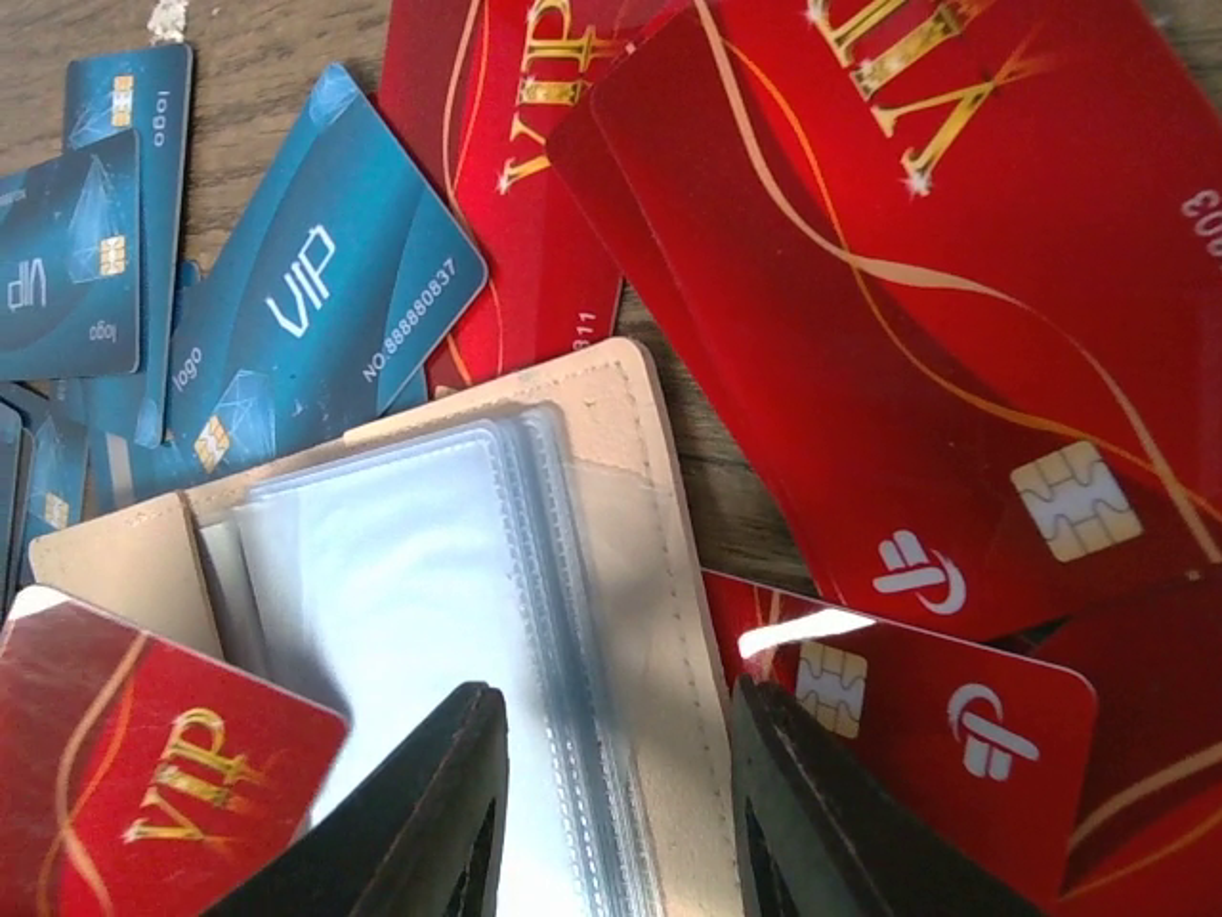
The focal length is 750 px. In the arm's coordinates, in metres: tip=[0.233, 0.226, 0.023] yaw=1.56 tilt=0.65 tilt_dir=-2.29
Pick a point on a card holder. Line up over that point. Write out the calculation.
Card holder: at (659, 497)
Where the gripper would land: (634, 717)
Gap right in the picture ≈ 0.003 m
Gap up in the picture ≈ 0.029 m
Picture right, in the arm's axes = (cos(yaw), sin(yaw)) = (cos(1.56), sin(1.56)) = (0.011, 1.000)
Picture up, in the arm's axes = (-sin(yaw), cos(yaw)) = (-1.000, 0.011)
Move = gap right · picture right + gap up · picture up = 0.003 · (0.011, 1.000) + 0.029 · (-1.000, 0.011) = (-0.029, 0.003) m
Goal = tip + move = (0.233, 0.226) + (-0.029, 0.003) = (0.204, 0.229) m
Length of the move = √((-0.029)² + 0.003²) = 0.029 m
Lined up to begin with (within 0.02 m)? 0.029 ≥ 0.02, so no
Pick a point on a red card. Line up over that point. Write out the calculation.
Red card: at (153, 803)
Where the gripper would land: (634, 717)
Gap right in the picture ≈ -0.068 m
Gap up in the picture ≈ -0.019 m
Picture right, in the arm's axes = (cos(yaw), sin(yaw)) = (cos(1.56), sin(1.56)) = (0.011, 1.000)
Picture up, in the arm's axes = (-sin(yaw), cos(yaw)) = (-1.000, 0.011)
Move = gap right · picture right + gap up · picture up = -0.068 · (0.011, 1.000) + (-0.019) · (-1.000, 0.011) = (0.018, -0.068) m
Goal = tip + move = (0.233, 0.226) + (0.018, -0.068) = (0.251, 0.158) m
Length of the move = √(0.018² + (-0.068)²) = 0.070 m
Lined up to begin with (within 0.02 m)? 0.070 ≥ 0.02, so no
